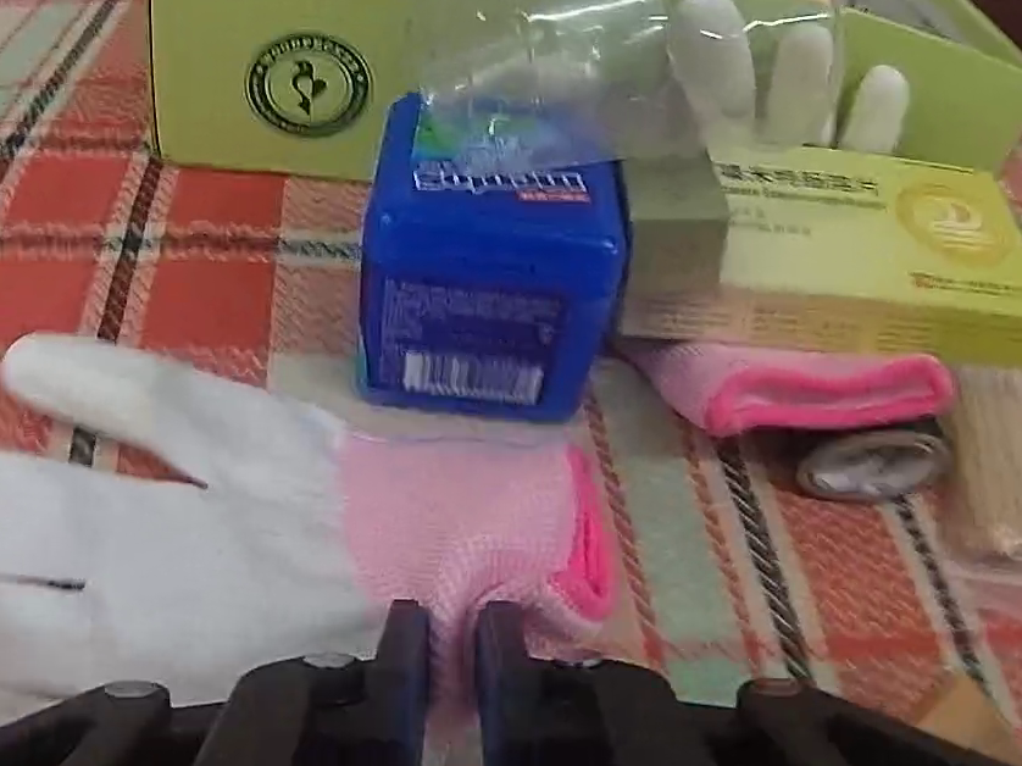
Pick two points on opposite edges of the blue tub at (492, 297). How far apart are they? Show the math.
True span ≈ 5.4 cm
Edge pixels: (361, 242), (619, 296)
Span in pixels = √((619 - 361)² + (296 - 242)²) = 264 px
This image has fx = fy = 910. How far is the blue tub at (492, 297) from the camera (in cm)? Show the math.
Depth = focal length · true span / span in pixels = 910 · 5.4 / 264 = 18.6 cm
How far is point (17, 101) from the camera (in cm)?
27.6
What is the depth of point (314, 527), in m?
0.170
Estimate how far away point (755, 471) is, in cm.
21.4
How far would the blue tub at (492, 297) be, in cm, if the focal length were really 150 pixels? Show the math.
Depth = focal length · true span / span in pixels = 150 · 5.4 / 264 = 3.1 cm
